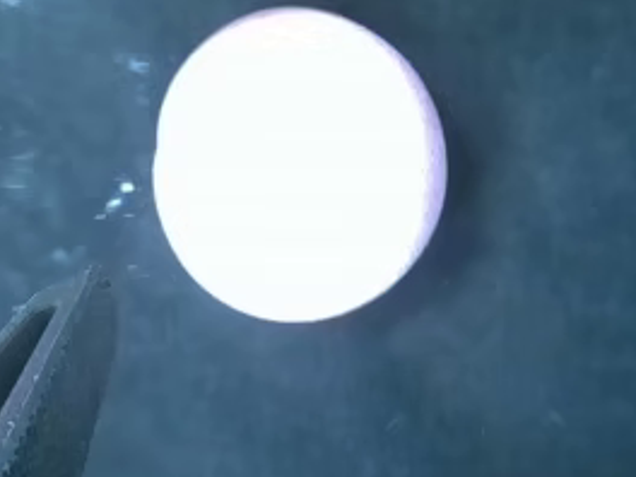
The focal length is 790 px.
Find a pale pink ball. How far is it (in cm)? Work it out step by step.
Pixel: (302, 165)
Endpoints: (299, 8), (299, 321)
Size in pixels = 321 - 8 = 313 px
Actual size ~ 6.7 cm
Depth = focal length * actual size / size in pixels = 790 * 6.7 / 313 = 16.9 cm
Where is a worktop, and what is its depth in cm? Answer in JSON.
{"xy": [584, 116], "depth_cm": 18.6}
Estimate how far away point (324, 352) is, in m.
0.22
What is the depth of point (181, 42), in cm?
19.7
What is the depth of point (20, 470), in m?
0.09
